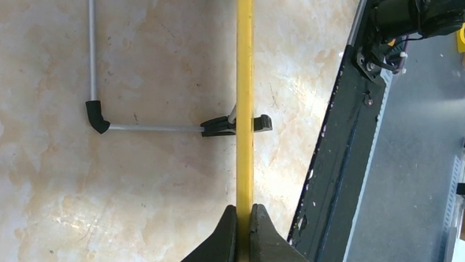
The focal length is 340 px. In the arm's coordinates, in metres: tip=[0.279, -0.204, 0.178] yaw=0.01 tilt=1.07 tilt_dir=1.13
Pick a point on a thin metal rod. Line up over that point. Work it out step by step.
Thin metal rod: pixel (93, 61)
Where the gripper would land: (119, 197)
Error right in the picture ~ -0.024 m
Error up in the picture ~ 0.106 m
Picture right, in the arm's axes = (cos(yaw), sin(yaw)) = (cos(0.01), sin(0.01)) = (1.000, 0.010)
Picture up, in the arm's axes = (-sin(yaw), cos(yaw)) = (-0.010, 1.000)
Move = error right * picture right + error up * picture up = -0.024 * (1.000, 0.010) + 0.106 * (-0.010, 1.000) = (-0.025, 0.106) m
New position = tip + move = (0.279, -0.204) + (-0.025, 0.106) = (0.254, -0.098) m
Distance to move = sqrt((-0.025)**2 + 0.106**2) = 0.109 m
Lined up before the move (within 0.02 m)? 0.109 >= 0.02, so no
